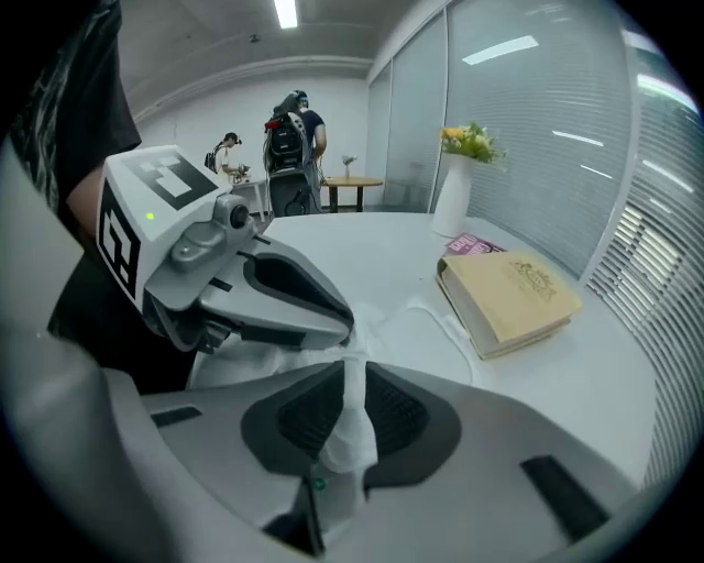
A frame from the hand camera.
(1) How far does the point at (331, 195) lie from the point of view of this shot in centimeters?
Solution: 182.5
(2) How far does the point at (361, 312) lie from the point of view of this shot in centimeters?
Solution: 22.3
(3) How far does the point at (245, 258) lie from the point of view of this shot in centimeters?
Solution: 10.8
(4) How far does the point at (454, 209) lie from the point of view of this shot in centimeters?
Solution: 41.6
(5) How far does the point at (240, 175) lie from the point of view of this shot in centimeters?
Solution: 254.3
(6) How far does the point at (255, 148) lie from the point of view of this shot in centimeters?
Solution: 246.5
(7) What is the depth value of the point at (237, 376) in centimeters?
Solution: 14.7
